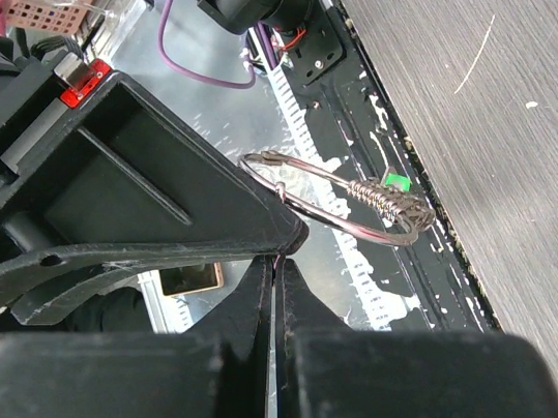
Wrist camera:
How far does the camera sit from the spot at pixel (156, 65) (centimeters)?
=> 74.8 centimeters
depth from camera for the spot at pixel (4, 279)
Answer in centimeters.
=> 12.7 centimeters
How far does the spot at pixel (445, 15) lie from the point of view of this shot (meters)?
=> 0.423 meters
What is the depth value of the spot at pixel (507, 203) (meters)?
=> 0.393 meters
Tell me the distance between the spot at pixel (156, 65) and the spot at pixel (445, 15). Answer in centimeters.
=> 51.9 centimeters
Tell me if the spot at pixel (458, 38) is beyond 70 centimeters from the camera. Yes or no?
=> no
